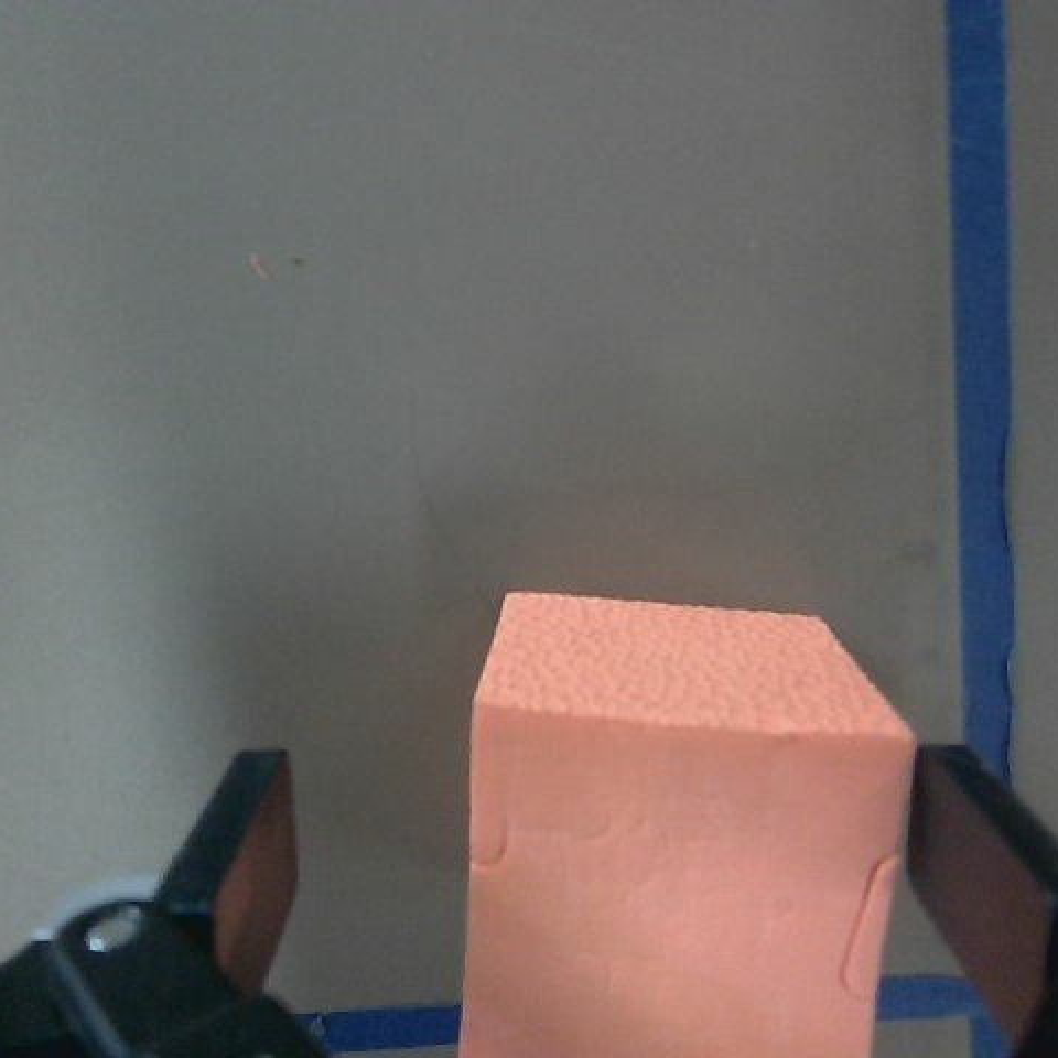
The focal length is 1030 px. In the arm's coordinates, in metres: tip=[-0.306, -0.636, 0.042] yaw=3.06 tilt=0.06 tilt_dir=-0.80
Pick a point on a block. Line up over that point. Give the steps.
Block: at (684, 860)
Where the gripper would land: (599, 775)
Offset right in the image ≈ 0.011 m
Offset up in the image ≈ -0.004 m
Image right, in the arm's axes = (cos(yaw), sin(yaw)) = (cos(3.06), sin(3.06)) = (-0.997, 0.082)
Image up, in the arm's axes = (-sin(yaw), cos(yaw)) = (-0.082, -0.997)
Move = offset right · image right + offset up · image up = 0.011 · (-0.997, 0.082) + (-0.004) · (-0.082, -0.997) = (-0.011, 0.005) m
New position = tip + move = (-0.306, -0.636) + (-0.011, 0.005) = (-0.317, -0.631) m
Length of the move = √((-0.011)² + 0.005²) = 0.012 m
Lined up before moving (within 0.02 m)? 0.012 < 0.02, so yes
